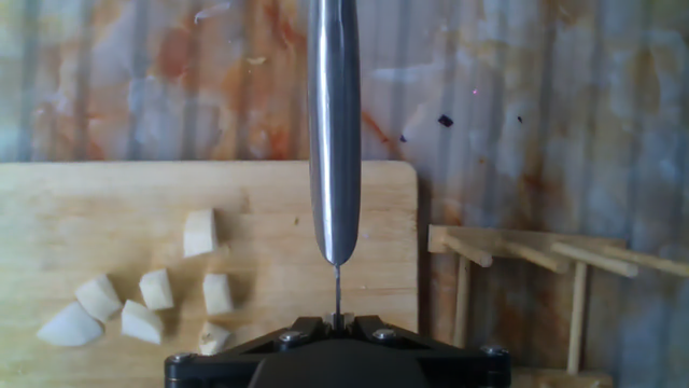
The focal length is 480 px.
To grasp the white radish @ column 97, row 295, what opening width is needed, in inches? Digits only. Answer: 1.0
